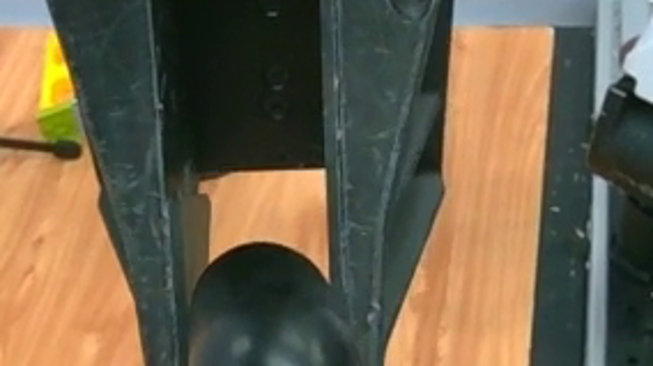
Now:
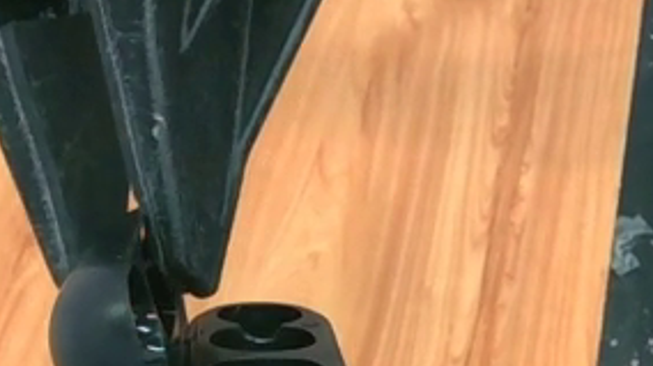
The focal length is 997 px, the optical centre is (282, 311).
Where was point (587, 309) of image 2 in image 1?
out of view
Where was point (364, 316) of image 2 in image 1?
out of view
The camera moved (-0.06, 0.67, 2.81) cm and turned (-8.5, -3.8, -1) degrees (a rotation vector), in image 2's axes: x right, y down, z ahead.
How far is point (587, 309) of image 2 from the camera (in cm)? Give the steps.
In image 1: out of view, so can't triangulate
Estimated depth ≈ 55.6 cm
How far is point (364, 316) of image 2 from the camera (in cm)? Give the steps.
In image 1: out of view, so can't triangulate
Estimated depth ≈ 58.0 cm
